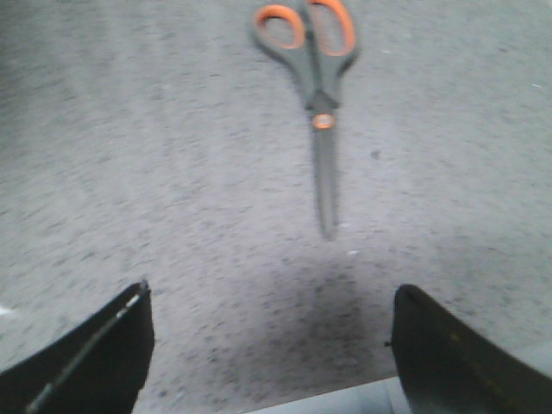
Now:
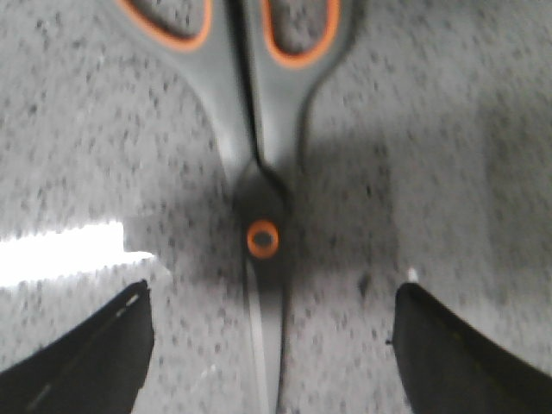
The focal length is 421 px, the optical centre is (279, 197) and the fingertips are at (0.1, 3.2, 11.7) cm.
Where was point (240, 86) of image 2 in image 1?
[312, 64]
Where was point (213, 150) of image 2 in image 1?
[299, 93]
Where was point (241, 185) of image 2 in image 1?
[313, 99]
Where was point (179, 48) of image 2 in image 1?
[286, 47]
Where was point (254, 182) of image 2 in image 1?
[319, 98]
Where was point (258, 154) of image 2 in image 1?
[321, 89]
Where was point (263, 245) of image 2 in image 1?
[324, 123]
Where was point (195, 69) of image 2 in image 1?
[292, 55]
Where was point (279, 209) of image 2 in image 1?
[331, 110]
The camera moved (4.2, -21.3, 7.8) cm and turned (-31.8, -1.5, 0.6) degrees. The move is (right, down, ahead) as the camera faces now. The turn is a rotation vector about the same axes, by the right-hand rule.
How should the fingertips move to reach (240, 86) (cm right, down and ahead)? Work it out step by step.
In image 1: (312, 64)
Lens distortion: small
With the camera's turn undone = (312, 64) rotated by (31.8, 1.5, -0.6) degrees = (338, -295)
Disparity in y = -295 − 86 = -381 px
Pixels from centre = -295 − 197 = -492 px
Depth = (focal length × move down − pixels from centre × move ahead) ÷ disparity = (421 × (-21.3) − (-492) × 7.8) ÷ (-381) = (-8967.3 − (-3837.6)) ÷ (-381) = -5129.7 ÷ (-381) = 13.5 cm
Right of the camera = (x − centre x) × depth ÷ focal length = (240 − 279) × 13.5 ÷ 421 = -1.3 cm
Down from the camera = (y − centre y) × depth ÷ focal length = (86 − 197) × 13.5 ÷ 421 = -3.6 cm
From the fingertips = (right, down, depth) − fingertips = (-1.3, -3.6, 13.5) − (0.1, 3.2, 11.7) = (-1.4, -6.8, 1.8) cm
Would the fingertips close on that exact spot? no
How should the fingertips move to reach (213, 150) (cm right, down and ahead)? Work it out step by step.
In image 1: (299, 93)
Lens distortion: small
With the camera's turn undone = (299, 93) rotated by (31.8, 1.5, -0.6) degrees = (317, -235)
Disparity in y = -235 − 150 = -385 px
Pixels from centre = -235 − 197 = -432 px
Depth = (focal length × move down − pixels from centre × move ahead) ÷ disparity = (421 × (-21.3) − (-432) × 7.8) ÷ (-385) = (-8967.3 − (-3369.6)) ÷ (-385) = -5597.7 ÷ (-385) = 14.5 cm
Right of the camera = (x − centre x) × depth ÷ focal length = (213 − 279) × 14.5 ÷ 421 = -2.3 cm
Down from the camera = (y − centre y) × depth ÷ focal length = (150 − 197) × 14.5 ÷ 421 = -1.6 cm
From the fingertips = (right, down, depth) − fingertips = (-2.3, -1.6, 14.5) − (0.1, 3.2, 11.7) = (-2.4, -4.8, 2.8) cm
Would the fingertips close on that exact spot? no
